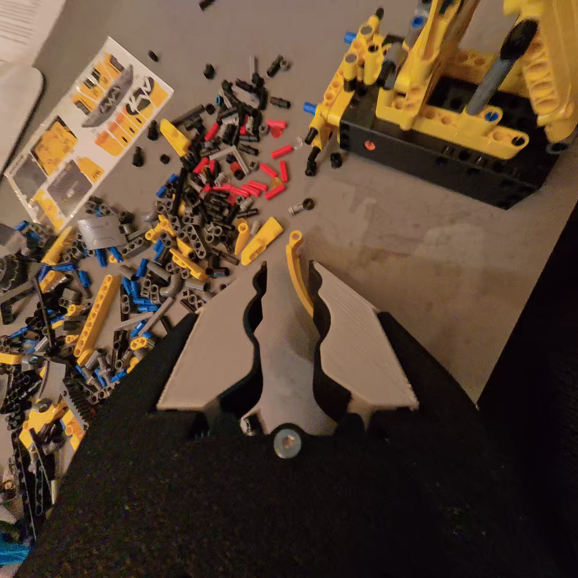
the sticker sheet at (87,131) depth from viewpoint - 24.6 cm.
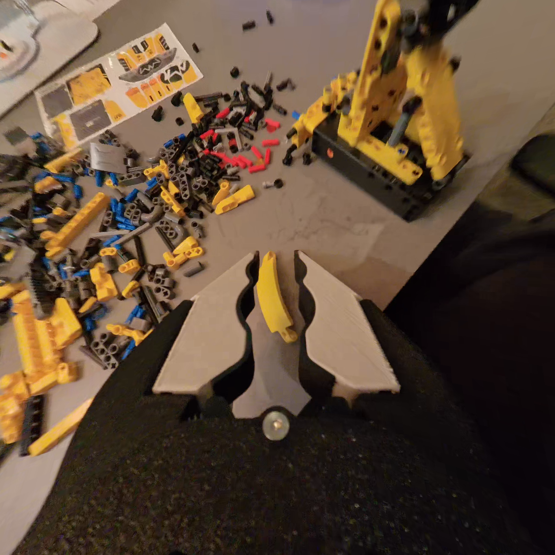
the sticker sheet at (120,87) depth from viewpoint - 28.0 cm.
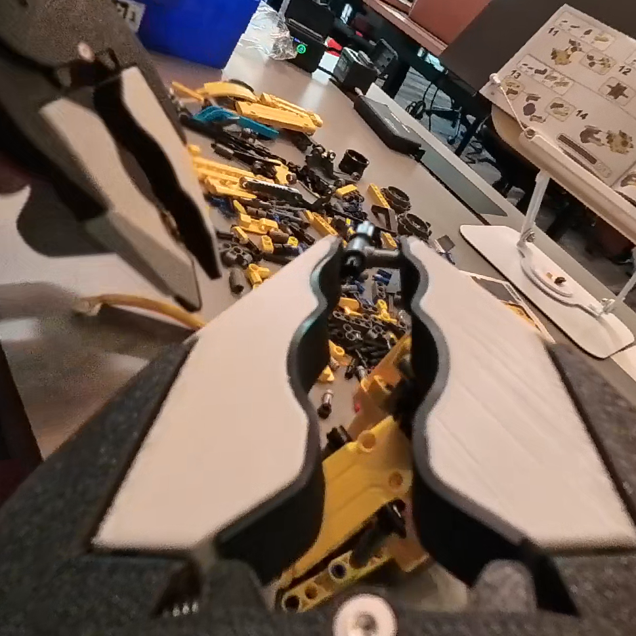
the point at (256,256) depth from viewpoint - 38.3 cm.
